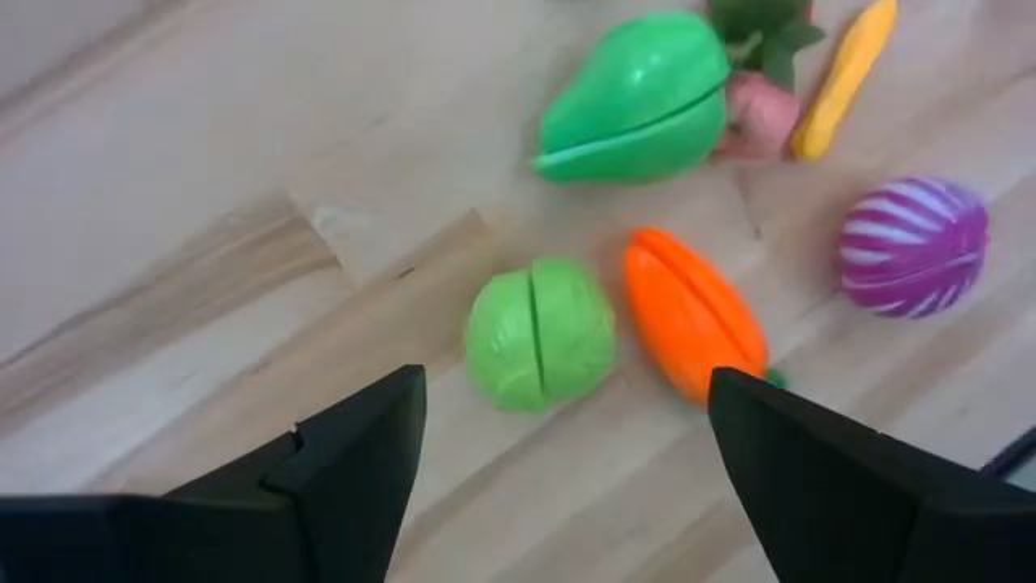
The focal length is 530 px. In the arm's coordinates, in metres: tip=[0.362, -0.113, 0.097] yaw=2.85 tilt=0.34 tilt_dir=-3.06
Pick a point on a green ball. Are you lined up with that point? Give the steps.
Green ball: pixel (541, 321)
Spot straight below the gripper: (499, 320)
Gap right in the image ≈ 0.011 m
Gap up in the image ≈ 0.000 m
Image right, in the arm's axes = (cos(yaw), sin(yaw)) = (cos(2.85), sin(2.85)) = (-0.958, 0.287)
Image up, in the arm's axes = (-sin(yaw), cos(yaw)) = (-0.287, -0.958)
Move = gap right × image right + gap up × image up = 0.011 × (-0.958, 0.287) + 0.000 × (-0.287, -0.958) = (-0.011, 0.003) m
New position = tip + move = (0.362, -0.113) + (-0.011, 0.003) = (0.351, -0.110) m
Distance to move = √((-0.011)² + 0.003²) = 0.011 m
Lined up (within 0.02 m)? 0.011 < 0.02, so yes
